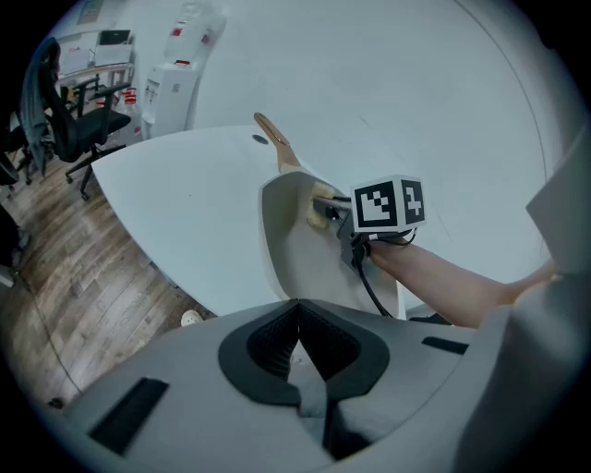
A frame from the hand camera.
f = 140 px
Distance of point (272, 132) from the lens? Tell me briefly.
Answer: Point (272, 132) lies at roughly 24.7 centimetres from the camera.
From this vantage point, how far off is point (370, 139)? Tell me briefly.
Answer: The depth of point (370, 139) is 58.5 centimetres.
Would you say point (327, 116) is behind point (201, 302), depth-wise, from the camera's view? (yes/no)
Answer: yes
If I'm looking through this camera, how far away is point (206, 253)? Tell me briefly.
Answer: Relative to the camera, point (206, 253) sits at a depth of 18.9 centimetres.
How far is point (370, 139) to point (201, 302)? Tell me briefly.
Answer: The distance separating point (370, 139) and point (201, 302) is roughly 88.9 centimetres.
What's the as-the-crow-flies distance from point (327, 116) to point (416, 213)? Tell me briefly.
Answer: The real-world distance between point (327, 116) and point (416, 213) is approximately 75.0 centimetres.
